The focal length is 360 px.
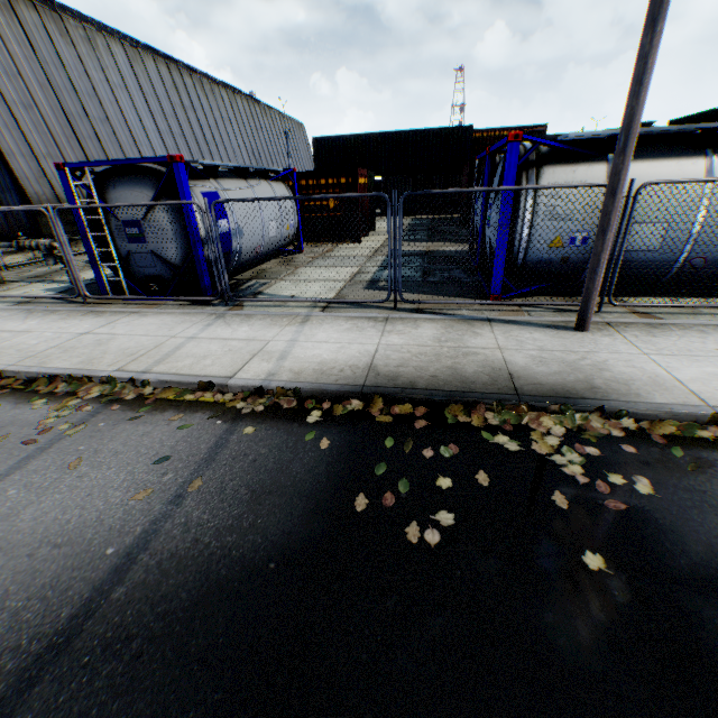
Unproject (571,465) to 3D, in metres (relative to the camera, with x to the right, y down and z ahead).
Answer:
(2.01, 1.00, 3.40)

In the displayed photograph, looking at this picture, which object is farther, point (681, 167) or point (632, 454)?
point (681, 167)

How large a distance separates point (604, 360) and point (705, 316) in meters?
3.05

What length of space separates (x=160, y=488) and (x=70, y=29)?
29.2m

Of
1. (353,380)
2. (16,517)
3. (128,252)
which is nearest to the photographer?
(16,517)

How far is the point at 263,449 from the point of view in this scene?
3.83 metres

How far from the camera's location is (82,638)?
2.25 metres

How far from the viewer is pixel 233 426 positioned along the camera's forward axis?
166 inches

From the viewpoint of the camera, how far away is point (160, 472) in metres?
3.57

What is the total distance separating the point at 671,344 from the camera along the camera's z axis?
17.3 ft

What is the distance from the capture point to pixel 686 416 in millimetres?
3818

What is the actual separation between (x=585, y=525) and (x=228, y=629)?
2692 mm

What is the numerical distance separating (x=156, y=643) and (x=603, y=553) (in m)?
3.06

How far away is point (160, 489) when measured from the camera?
3.36 metres

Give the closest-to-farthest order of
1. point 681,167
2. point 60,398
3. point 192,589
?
point 192,589, point 60,398, point 681,167

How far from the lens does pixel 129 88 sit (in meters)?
23.3

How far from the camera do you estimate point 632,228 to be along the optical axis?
6.61m

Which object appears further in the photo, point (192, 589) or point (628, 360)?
point (628, 360)

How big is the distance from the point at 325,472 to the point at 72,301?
9215 mm

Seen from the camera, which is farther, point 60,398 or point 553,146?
point 553,146

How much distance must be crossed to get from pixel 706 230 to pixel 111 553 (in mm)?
9679

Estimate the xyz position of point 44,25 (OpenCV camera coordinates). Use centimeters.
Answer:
(-1623, -1721, 1852)

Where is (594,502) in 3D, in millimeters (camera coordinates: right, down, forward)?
(1982, 1206, 3027)
